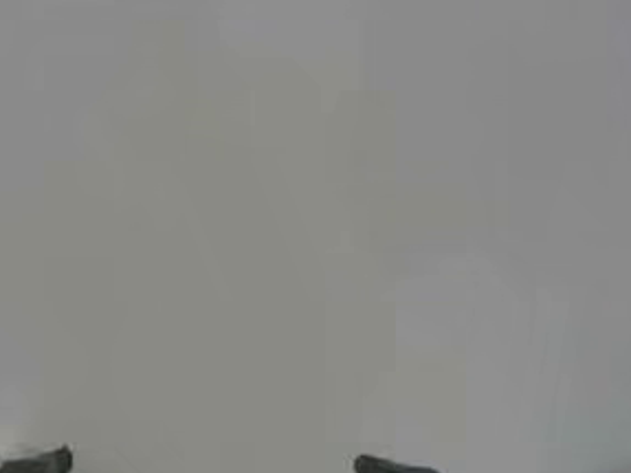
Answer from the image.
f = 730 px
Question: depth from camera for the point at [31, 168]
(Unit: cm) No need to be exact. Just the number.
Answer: 67

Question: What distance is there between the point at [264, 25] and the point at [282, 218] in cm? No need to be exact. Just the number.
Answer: 17

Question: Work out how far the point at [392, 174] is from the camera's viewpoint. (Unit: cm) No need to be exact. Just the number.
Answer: 68

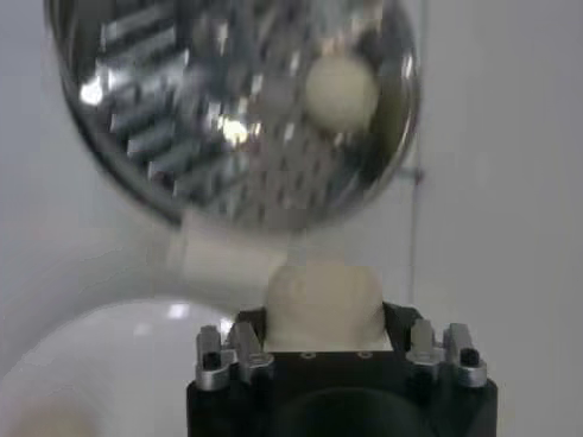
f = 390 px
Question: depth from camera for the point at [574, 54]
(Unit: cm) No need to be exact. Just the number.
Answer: 51

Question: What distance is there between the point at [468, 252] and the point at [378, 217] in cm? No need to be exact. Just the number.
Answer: 14

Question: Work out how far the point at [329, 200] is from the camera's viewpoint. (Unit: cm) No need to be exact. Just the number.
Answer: 38

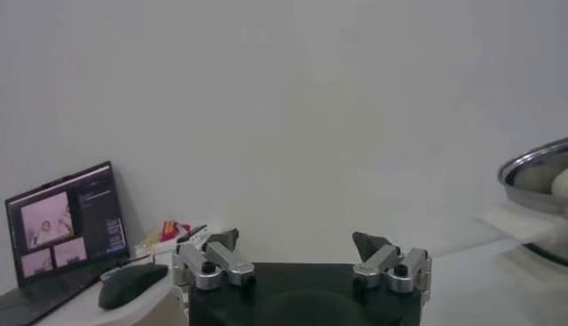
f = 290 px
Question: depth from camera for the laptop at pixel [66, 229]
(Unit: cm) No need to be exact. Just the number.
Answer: 78

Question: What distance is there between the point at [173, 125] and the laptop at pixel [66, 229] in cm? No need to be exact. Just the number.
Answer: 42

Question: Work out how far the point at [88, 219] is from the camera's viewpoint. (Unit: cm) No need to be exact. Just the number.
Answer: 76

